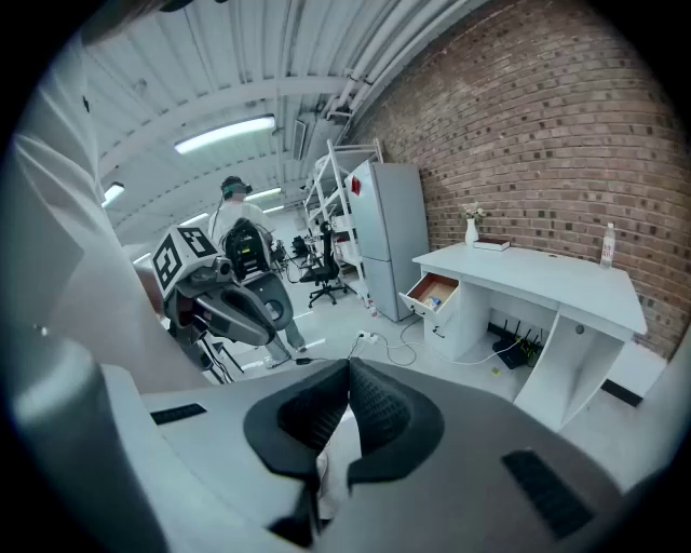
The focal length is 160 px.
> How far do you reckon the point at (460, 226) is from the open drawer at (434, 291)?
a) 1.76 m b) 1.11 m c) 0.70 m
c
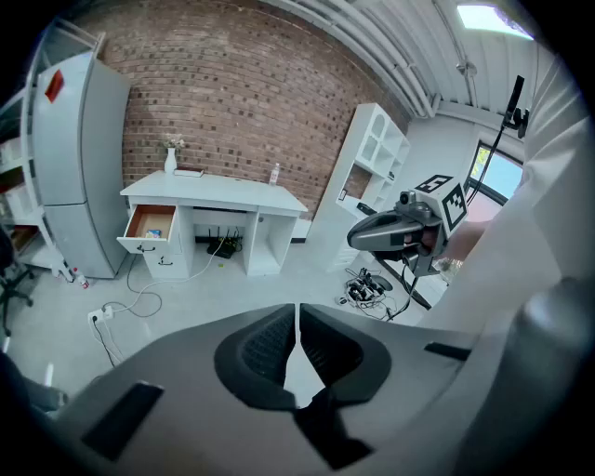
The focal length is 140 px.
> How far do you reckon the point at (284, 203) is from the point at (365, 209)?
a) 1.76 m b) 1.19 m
b
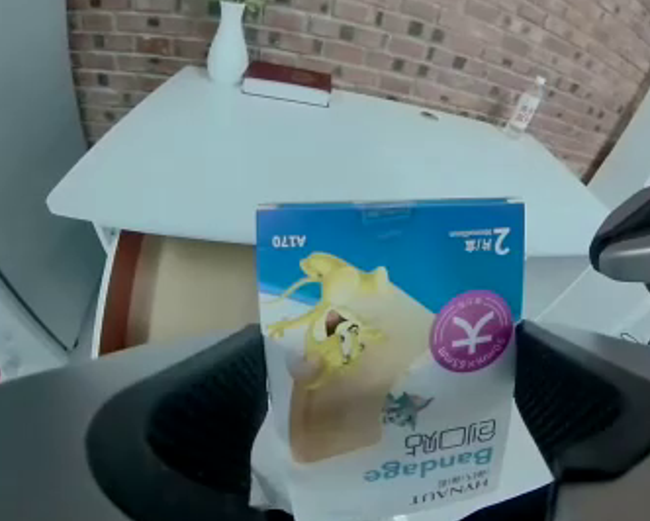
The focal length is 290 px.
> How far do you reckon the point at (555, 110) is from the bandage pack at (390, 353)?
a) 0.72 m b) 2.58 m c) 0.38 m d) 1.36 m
d
